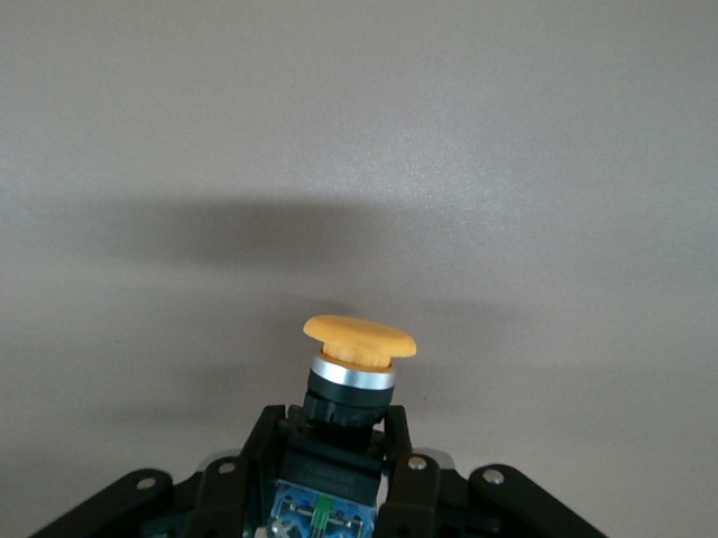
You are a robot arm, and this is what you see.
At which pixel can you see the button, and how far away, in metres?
(357, 358), 0.14 metres
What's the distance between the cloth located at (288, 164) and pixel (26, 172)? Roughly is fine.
I'd need a view that shows the cloth, and this one doesn't.
